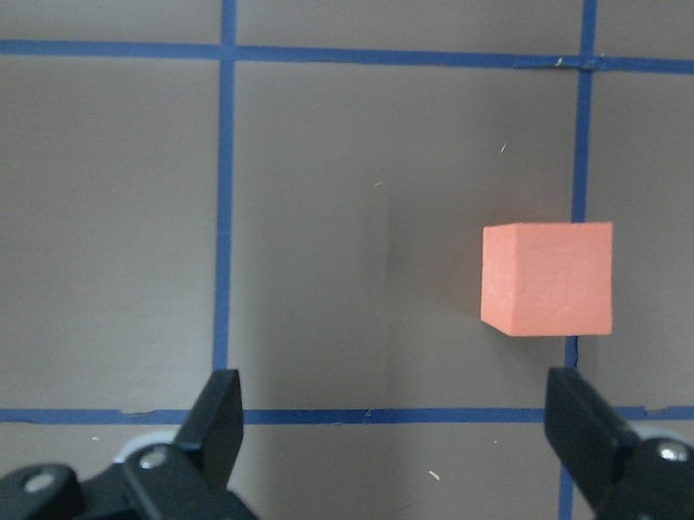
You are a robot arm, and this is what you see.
The Euclidean distance from the gripper fingertips to the orange block at [545, 271] is 166 mm.
